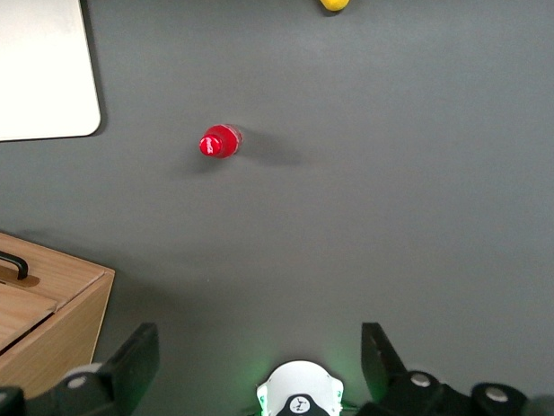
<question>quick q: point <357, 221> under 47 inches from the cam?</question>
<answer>yes</answer>
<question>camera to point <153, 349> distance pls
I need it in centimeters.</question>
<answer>14.1 centimeters from the camera.</answer>
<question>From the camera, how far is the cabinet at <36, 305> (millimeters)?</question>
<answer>Somewhere near 519 millimeters.</answer>
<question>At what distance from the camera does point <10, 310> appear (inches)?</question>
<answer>Roughly 19.1 inches.</answer>
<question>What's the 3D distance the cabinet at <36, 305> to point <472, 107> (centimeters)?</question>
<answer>Estimated: 81.0 centimeters.</answer>
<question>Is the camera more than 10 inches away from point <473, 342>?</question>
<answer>yes</answer>
